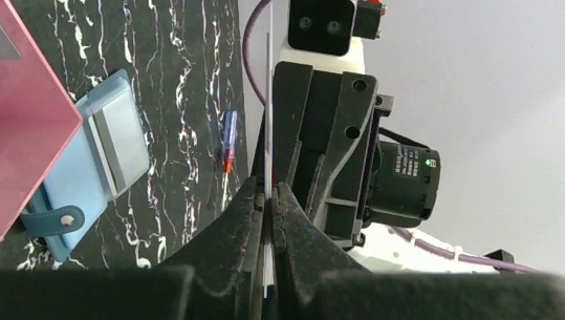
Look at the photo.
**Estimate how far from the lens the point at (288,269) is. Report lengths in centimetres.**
7.7 centimetres.

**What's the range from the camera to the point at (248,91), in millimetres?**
826 millimetres.

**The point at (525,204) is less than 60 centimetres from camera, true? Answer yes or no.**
No.

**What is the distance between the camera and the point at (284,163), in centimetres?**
22.9 centimetres.

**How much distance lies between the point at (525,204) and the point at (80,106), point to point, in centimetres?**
74.1 centimetres.

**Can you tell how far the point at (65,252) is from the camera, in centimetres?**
37.3 centimetres.

